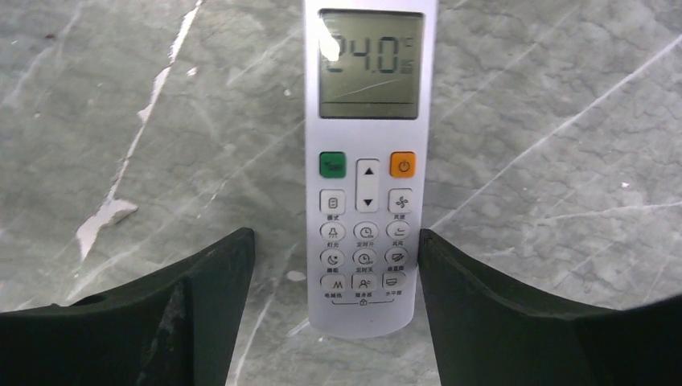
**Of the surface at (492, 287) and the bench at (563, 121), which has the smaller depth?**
the surface at (492, 287)

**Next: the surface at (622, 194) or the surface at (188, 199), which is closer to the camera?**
the surface at (188, 199)

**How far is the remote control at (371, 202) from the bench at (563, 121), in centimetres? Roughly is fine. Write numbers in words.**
ten centimetres

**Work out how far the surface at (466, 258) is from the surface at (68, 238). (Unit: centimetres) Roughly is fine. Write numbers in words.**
fifteen centimetres

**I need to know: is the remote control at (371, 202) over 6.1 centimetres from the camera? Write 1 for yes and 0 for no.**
1

